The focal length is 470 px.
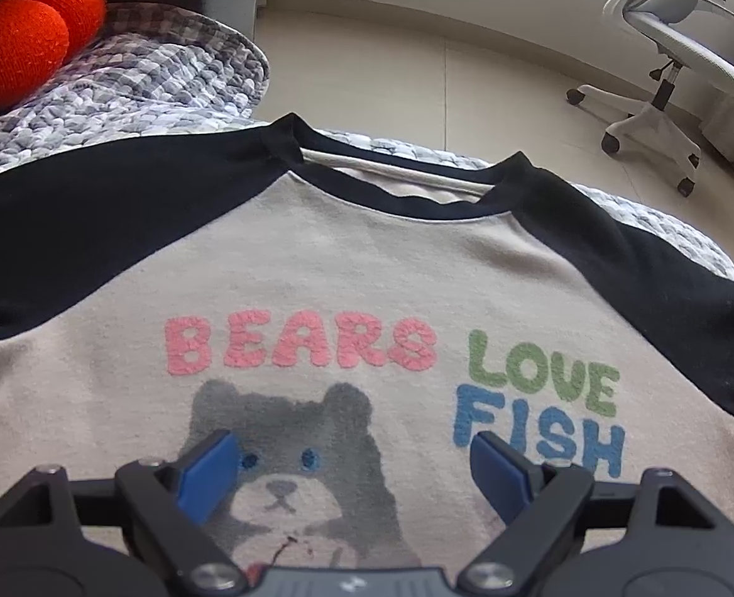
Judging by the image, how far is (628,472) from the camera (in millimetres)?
170

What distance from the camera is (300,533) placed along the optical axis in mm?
140

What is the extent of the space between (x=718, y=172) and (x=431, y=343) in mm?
2092

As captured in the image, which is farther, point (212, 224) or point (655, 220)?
point (655, 220)

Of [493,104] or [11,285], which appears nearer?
[11,285]

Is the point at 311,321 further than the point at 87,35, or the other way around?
the point at 87,35

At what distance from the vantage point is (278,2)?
1.699 m

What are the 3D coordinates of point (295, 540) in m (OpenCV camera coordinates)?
(-0.023, 0.078, 0.137)

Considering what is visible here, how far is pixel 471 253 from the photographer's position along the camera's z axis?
237 mm

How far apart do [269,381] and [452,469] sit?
0.076 metres

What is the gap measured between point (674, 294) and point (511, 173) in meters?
0.126

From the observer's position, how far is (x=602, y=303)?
9.13 inches

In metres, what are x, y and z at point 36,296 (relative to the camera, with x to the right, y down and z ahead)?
(-0.144, -0.003, 0.169)

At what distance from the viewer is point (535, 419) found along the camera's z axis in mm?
182

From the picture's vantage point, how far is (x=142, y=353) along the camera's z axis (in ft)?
0.557

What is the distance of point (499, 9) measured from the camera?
5.393ft

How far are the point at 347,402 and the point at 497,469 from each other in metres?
0.073

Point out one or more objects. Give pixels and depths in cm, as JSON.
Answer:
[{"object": "grey-and-white quilted cover", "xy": [44, 106], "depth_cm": 29.5}, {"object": "beige T-shirt", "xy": [333, 263], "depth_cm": 21.7}]
